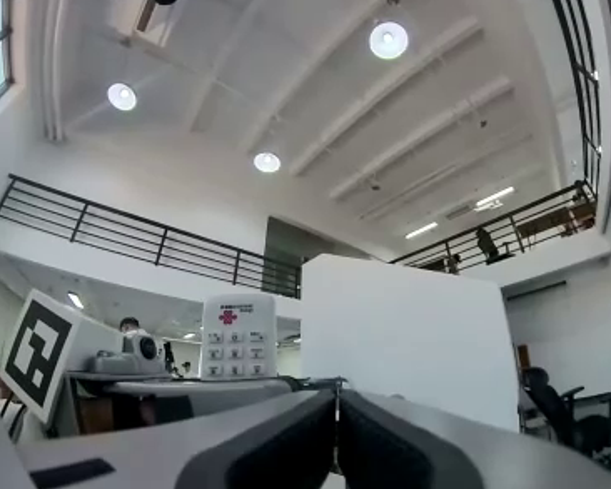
<question>How far does the point at (204, 69) lie from the point of view of this shot?</question>
<answer>480 cm</answer>
<question>Which is at a greater distance from the camera, the point at (436, 401) or the point at (257, 147)?</question>
<answer>The point at (257, 147)</answer>
<question>In this picture, how far from the camera is the point at (241, 199)?</question>
<answer>640 cm</answer>
<question>How far from the camera would you say the point at (333, 356) is?</question>
<answer>455 cm</answer>
<question>Which one is more distant from the lens: the point at (476, 179) or the point at (483, 301)?</question>
<answer>The point at (476, 179)</answer>
<question>The point at (333, 356) from the point at (476, 179), distance?</question>
<answer>674 cm</answer>
